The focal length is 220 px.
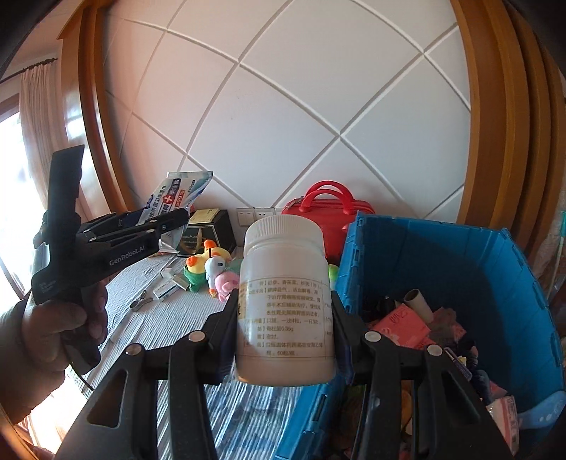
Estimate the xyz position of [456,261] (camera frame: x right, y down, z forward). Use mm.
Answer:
(428, 52, 405)

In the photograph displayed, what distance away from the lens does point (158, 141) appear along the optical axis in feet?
2.55

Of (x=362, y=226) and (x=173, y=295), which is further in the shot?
(x=173, y=295)

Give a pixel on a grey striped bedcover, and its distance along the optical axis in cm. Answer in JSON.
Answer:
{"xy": [184, 318], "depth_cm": 64.2}

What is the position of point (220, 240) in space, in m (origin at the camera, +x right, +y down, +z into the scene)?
(-0.245, 0.000, 0.842)

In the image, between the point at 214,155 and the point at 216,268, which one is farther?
the point at 214,155

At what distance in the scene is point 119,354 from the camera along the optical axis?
50.5 centimetres

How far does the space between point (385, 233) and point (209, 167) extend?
68.1 cm

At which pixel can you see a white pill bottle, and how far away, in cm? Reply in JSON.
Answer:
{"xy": [286, 301], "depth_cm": 8.4}

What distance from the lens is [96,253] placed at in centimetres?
11.2

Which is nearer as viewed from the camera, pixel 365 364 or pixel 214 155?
pixel 365 364

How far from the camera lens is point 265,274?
91 millimetres

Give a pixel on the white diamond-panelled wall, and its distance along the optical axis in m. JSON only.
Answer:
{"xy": [301, 105], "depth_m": 0.586}

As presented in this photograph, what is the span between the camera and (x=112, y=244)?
0.420 feet

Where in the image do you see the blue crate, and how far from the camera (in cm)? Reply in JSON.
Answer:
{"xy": [442, 255], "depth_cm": 41.6}

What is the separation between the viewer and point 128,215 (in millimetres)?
196

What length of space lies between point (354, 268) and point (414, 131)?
53.3cm

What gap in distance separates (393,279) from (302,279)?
0.50m

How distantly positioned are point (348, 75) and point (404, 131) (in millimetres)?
244

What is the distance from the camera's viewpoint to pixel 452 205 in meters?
0.60

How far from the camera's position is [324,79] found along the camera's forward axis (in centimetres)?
51.7
